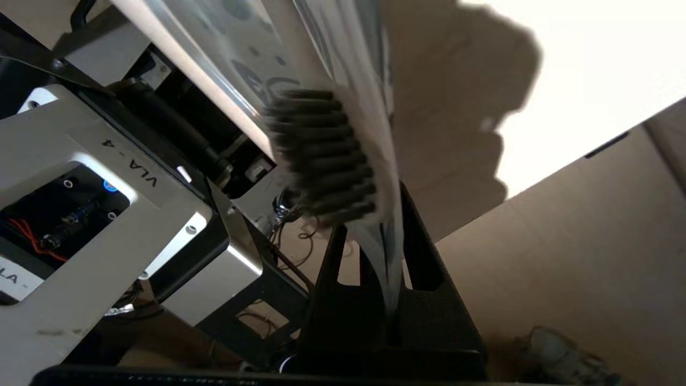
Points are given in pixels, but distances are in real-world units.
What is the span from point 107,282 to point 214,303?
18.7 cm

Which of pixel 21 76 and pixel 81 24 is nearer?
pixel 21 76

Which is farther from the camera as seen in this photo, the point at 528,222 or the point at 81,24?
the point at 528,222

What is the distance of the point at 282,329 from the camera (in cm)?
45.9

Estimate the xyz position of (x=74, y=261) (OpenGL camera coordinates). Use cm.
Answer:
(-19.1, -4.8, -24.3)

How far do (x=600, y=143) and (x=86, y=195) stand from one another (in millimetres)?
470

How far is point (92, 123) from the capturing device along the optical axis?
330mm

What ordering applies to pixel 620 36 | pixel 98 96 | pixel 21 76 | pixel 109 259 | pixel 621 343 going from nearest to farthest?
pixel 620 36, pixel 109 259, pixel 21 76, pixel 98 96, pixel 621 343

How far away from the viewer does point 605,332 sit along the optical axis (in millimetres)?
1378

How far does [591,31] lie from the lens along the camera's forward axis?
141mm

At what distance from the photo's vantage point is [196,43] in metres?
0.15

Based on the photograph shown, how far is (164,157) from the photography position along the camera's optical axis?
0.37 m

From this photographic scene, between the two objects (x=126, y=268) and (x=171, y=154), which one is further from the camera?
(x=171, y=154)

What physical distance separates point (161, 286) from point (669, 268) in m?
1.59

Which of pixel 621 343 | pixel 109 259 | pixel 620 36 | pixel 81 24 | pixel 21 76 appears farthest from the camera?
pixel 621 343

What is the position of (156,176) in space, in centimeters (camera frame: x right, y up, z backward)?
(-19.2, 1.8, -35.4)

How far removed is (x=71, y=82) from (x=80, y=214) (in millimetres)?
136

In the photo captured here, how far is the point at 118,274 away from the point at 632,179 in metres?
1.33

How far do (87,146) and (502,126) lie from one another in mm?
341

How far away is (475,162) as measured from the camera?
175 mm

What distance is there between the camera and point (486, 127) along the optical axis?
6.53 inches

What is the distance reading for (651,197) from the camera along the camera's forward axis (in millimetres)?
1082

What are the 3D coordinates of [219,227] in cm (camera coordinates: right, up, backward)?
(-14.0, -3.7, -38.9)
